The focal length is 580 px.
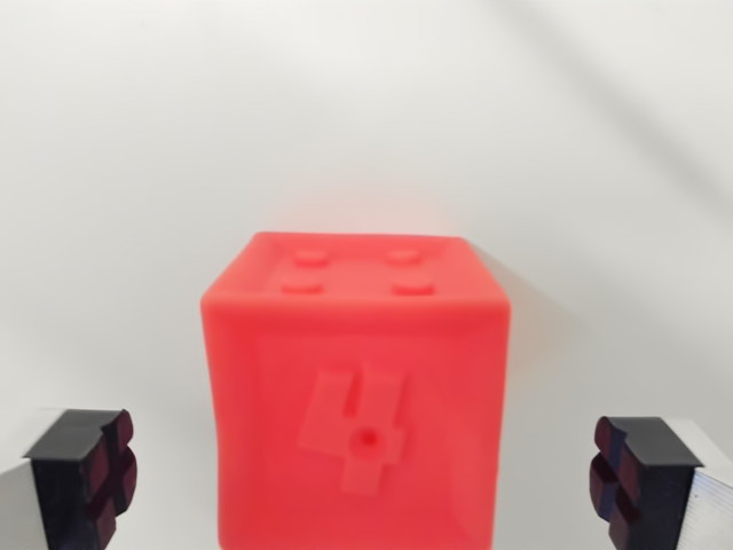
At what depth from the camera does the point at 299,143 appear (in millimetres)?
139

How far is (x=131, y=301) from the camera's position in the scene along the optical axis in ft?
0.490

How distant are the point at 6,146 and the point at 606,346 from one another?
157mm

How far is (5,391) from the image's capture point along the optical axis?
0.156 meters

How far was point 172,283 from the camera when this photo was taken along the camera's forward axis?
14.8 centimetres

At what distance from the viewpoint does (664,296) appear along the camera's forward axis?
151 millimetres

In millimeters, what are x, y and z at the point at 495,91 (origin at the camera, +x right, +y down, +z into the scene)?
(28, -43, 136)

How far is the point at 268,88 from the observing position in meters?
0.135

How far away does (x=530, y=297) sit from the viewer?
0.150m

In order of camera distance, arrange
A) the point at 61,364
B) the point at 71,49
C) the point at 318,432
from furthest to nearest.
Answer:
1. the point at 61,364
2. the point at 71,49
3. the point at 318,432

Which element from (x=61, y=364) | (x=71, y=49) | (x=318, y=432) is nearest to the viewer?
(x=318, y=432)

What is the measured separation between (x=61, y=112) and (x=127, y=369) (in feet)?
0.216

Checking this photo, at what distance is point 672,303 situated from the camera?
0.496 ft

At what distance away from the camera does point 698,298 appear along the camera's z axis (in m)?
0.151

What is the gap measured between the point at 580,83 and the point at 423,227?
49 millimetres

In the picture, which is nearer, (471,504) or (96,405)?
(471,504)

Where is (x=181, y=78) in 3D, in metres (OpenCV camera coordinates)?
(-0.045, -0.046, 0.134)

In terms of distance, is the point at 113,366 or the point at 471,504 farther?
the point at 113,366

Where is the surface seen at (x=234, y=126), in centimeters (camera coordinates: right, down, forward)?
(-3.3, -3.6, 13.7)

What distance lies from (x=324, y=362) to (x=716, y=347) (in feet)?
0.366

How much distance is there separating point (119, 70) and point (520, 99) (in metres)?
0.093

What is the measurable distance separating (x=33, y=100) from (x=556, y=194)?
125mm
